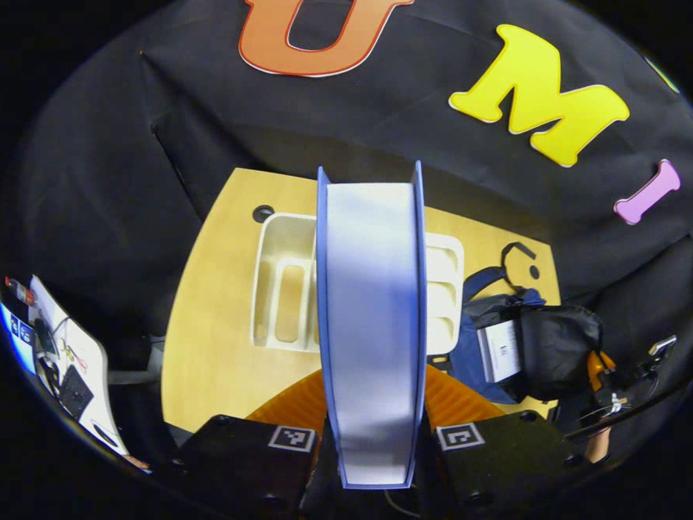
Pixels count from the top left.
The table at (208, 350) — depth?
(A) 89.8 centimetres (B) 43.1 centimetres

(B) 43.1 centimetres

Tell me if the blue-covered book at (371, 319) is beyond 15 centimetres from the camera.
(A) No (B) Yes

(A) No

Please tell me the depth of the point at (491, 339) as seen from the camera.
(A) 49.1 centimetres (B) 156.0 centimetres (C) 87.6 centimetres

(A) 49.1 centimetres

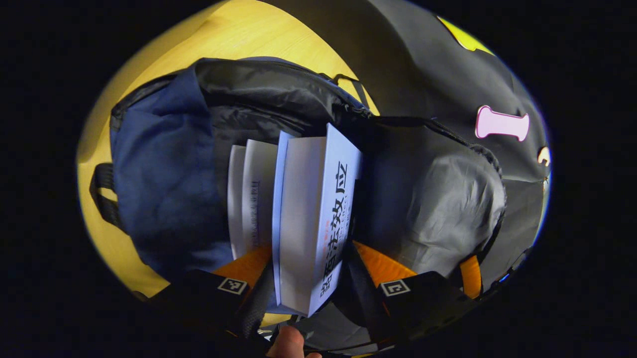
The point at (289, 154) — depth?
(A) 7.9 centimetres (B) 17.4 centimetres (C) 11.7 centimetres

(A) 7.9 centimetres

Tell me if the point at (279, 244) is beyond 4 centimetres from the camera.
(A) Yes (B) No

(A) Yes

Please tell me the depth of the point at (423, 97) as seen from the camera.
(A) 63.7 centimetres (B) 32.4 centimetres

(B) 32.4 centimetres

